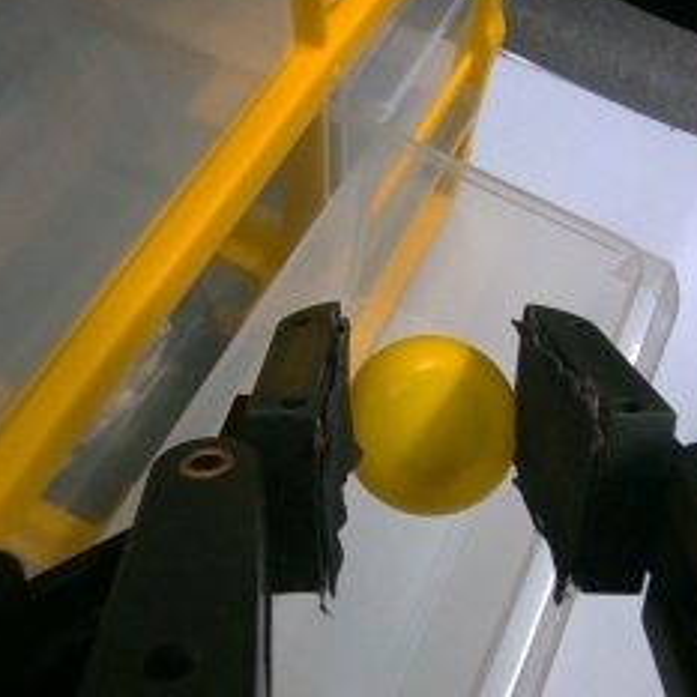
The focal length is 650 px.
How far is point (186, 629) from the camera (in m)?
0.049
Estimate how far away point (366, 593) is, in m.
0.296
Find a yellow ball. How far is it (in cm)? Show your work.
Pixel: (435, 405)
Opposite edges: (432, 336), (432, 513)
Span in the image = 513 - 336 = 177 px
Actual span: about 2.5 cm
Distance = focal length * actual span / span in the image = 650 * 2.5 / 177 = 9.2 cm
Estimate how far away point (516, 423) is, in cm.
9.6
